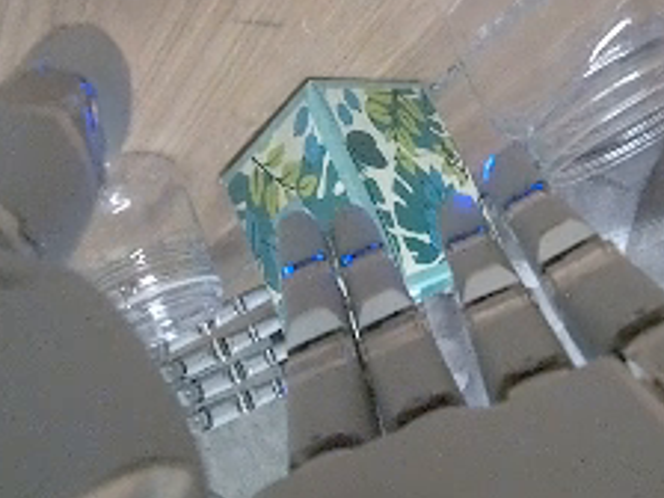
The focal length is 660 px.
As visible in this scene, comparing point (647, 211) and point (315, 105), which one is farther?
point (647, 211)

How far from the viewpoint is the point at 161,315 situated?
40.3cm

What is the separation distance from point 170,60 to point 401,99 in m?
0.163

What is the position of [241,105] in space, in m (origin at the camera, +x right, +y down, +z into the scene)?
(-0.051, -0.077, 0.397)

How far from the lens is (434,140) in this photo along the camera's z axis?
1.423 feet

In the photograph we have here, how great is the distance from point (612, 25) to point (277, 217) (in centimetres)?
23.8

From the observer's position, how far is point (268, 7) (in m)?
0.318

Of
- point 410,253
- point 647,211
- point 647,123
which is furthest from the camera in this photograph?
point 647,211

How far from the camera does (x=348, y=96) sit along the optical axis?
15.94 inches

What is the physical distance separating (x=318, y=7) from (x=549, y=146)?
136mm

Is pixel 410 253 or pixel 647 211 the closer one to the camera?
pixel 410 253

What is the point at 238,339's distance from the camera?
563 millimetres

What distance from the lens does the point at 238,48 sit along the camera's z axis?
33.9 centimetres

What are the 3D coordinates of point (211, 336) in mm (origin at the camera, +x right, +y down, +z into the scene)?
(-93, 65, 550)

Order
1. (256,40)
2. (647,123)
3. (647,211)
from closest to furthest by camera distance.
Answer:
(647,123) < (256,40) < (647,211)

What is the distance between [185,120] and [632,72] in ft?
0.801

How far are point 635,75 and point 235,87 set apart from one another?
0.707 ft

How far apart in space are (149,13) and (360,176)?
0.457ft

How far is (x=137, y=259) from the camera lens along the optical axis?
39.4 centimetres

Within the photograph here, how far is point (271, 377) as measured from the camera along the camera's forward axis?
57.5 centimetres

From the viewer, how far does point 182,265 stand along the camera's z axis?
40.3 centimetres

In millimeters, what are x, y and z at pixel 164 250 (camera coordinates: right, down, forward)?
(-94, 1, 399)

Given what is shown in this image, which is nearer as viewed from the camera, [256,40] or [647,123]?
[647,123]
